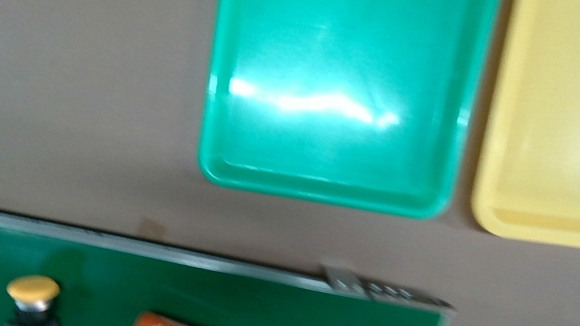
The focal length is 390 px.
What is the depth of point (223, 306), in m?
0.361
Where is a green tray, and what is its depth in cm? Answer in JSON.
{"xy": [347, 65], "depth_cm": 38.6}
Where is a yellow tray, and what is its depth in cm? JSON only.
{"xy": [527, 184], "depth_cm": 39.9}
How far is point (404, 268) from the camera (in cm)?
41.5
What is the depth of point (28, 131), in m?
0.409
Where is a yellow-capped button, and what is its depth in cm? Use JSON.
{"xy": [31, 289], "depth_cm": 35.1}
